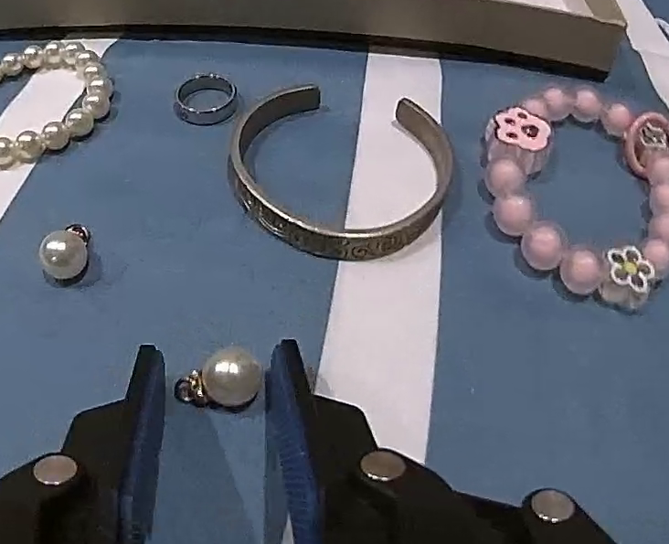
Which is the more distant of the open silver cuff at (344, 176) and the shallow grey tray at (275, 20)?
Answer:
the shallow grey tray
For my depth test, please say which of the pearl pendant at (231, 378) and pixel (437, 10) is the farther object.
Answer:
pixel (437, 10)
What's the camera's distance to pixel (156, 13)?
Answer:
7.9 inches
What's the range from the camera to pixel (642, 233)?
Answer:
6.6 inches
What depth would a depth sensor at the camera report for pixel (574, 368)?
Answer:
5.5 inches
Please tell me the depth of pixel (343, 115) as seen from the camera.
Answer:
7.4 inches
